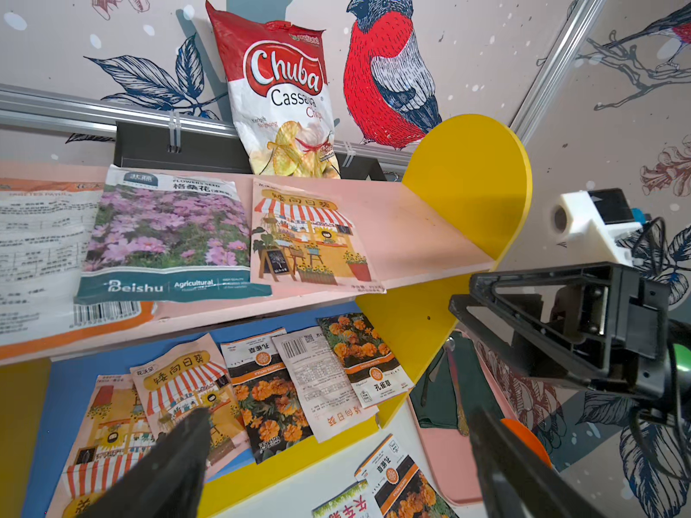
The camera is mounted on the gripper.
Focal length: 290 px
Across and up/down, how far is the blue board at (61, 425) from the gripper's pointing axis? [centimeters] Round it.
left 32cm, down 23cm
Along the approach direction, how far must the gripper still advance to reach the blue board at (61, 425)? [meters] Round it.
0.15m
